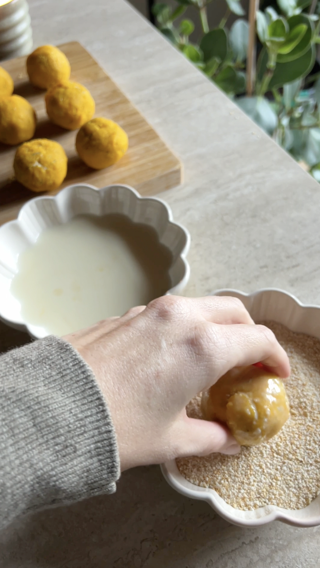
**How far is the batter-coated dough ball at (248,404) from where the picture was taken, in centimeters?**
about 36.7 cm

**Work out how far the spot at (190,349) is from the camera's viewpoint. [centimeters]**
about 33.6 cm

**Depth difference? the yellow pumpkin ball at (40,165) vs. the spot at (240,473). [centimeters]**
about 11.1 cm

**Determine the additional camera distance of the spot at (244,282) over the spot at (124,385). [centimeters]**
about 12.7 cm

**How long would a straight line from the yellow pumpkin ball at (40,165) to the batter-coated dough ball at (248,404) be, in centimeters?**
about 23.2 cm

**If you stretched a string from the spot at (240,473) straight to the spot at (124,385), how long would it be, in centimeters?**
about 9.2 cm

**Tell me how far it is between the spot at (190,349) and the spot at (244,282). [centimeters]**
about 12.9 cm

